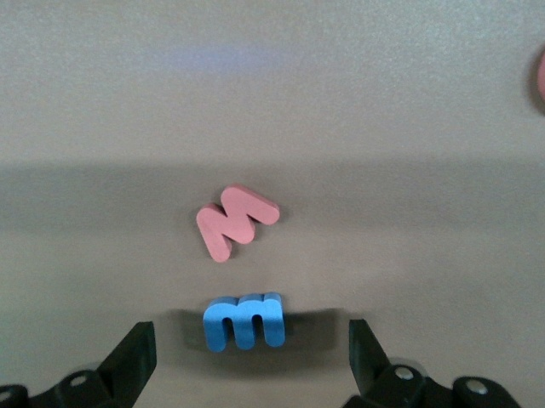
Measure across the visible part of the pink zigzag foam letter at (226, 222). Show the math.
True size: about 3.2 cm
Endpoints: (204, 241), (261, 196)
Size in the image = sqrt((261 - 204)^2 + (241 - 196)^2) = 73 px
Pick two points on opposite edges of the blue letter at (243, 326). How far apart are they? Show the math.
True size: about 2.5 cm
Endpoints: (241, 297), (246, 349)
Size in the image = sqrt((246 - 241)^2 + (349 - 297)^2) = 52 px
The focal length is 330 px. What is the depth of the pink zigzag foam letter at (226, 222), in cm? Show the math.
Depth = focal length * true size / size in the image = 330 * 3.2 / 73 = 14.5 cm
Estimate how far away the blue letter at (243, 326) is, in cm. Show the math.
Depth = focal length * true size / size in the image = 330 * 2.5 / 52 = 15.9 cm
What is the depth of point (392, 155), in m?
0.139
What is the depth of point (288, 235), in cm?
15.0
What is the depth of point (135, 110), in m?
0.136
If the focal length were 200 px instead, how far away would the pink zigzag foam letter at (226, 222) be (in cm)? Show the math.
Depth = focal length * true size / size in the image = 200 * 3.2 / 73 = 8.8 cm
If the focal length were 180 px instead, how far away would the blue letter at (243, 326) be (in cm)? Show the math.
Depth = focal length * true size / size in the image = 180 * 2.5 / 52 = 8.7 cm
